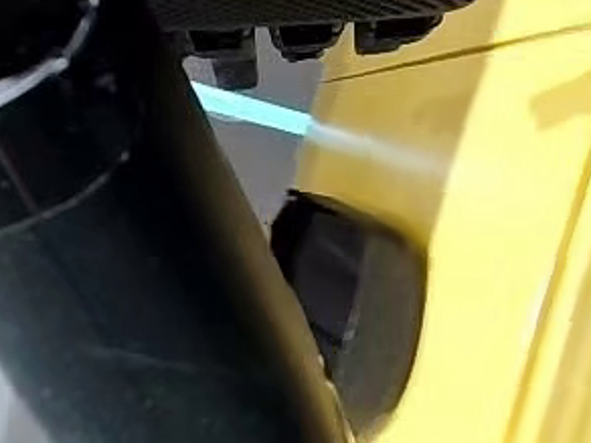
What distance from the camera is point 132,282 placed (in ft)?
0.196

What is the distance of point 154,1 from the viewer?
0.228ft

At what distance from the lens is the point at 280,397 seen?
0.073 metres

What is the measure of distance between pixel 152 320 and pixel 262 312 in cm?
1.3

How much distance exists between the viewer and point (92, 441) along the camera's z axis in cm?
6.9

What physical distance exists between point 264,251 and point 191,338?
0.014 meters

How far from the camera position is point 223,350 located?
67 mm

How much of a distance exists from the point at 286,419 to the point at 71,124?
0.043 m

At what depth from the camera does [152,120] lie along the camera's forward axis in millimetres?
57

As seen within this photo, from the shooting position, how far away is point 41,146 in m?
0.051

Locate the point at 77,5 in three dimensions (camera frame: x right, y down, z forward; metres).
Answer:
(-0.020, -0.020, 0.052)

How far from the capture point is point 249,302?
6.8cm

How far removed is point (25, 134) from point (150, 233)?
0.015 meters

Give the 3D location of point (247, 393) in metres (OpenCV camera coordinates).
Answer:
(-0.006, 0.019, 0.070)

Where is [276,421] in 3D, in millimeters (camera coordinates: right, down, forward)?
(-2, 23, 73)

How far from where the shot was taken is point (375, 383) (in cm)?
33.9
